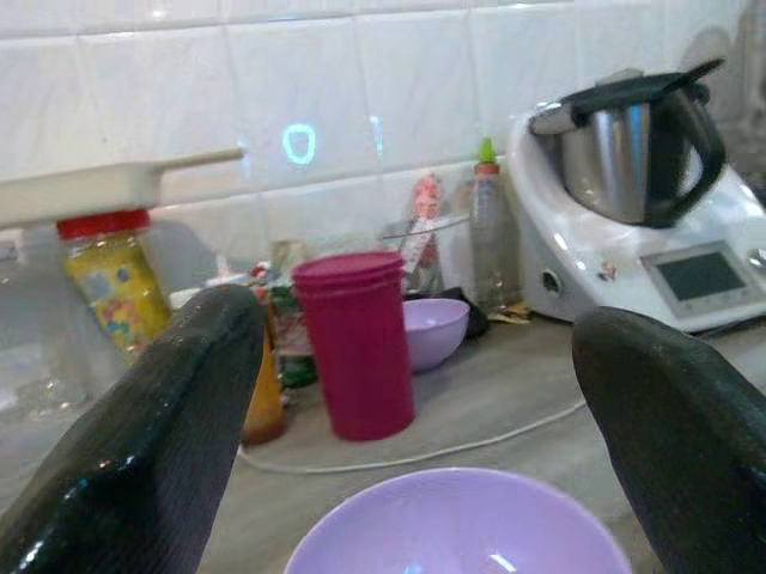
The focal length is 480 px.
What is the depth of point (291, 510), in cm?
36.4
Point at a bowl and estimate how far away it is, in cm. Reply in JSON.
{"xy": [448, 520], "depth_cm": 27.0}
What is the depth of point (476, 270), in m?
0.757
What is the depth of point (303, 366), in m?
0.592
